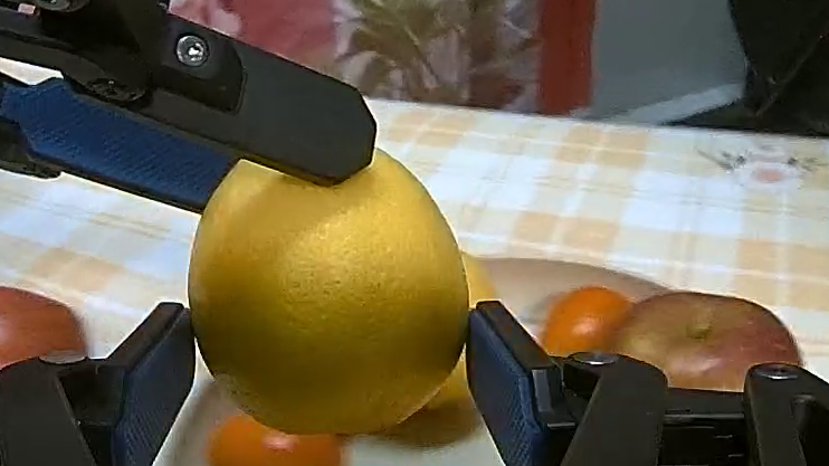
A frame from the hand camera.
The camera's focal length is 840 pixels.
Prompt: The red apple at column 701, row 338 sits toward which compass direction, west or east, if this photo was taken with the camera level and looking north?
Response: east

Prompt: With focus locked on the fruit at column 327, row 302, does the red apple sit behind the focus or in front of the focus?
Response: behind the focus

Prompt: If only the left half of the picture were blacked out, would the red apple be mostly blacked out too?
Response: no

